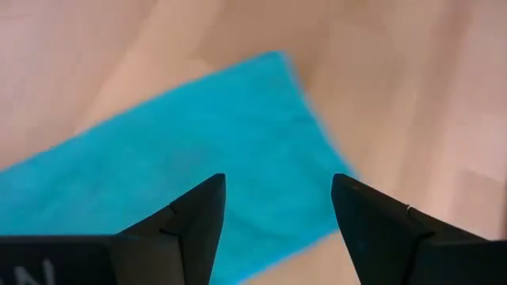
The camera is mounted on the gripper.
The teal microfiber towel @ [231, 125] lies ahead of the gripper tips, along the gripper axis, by 9 cm.
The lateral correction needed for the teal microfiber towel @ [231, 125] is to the left.
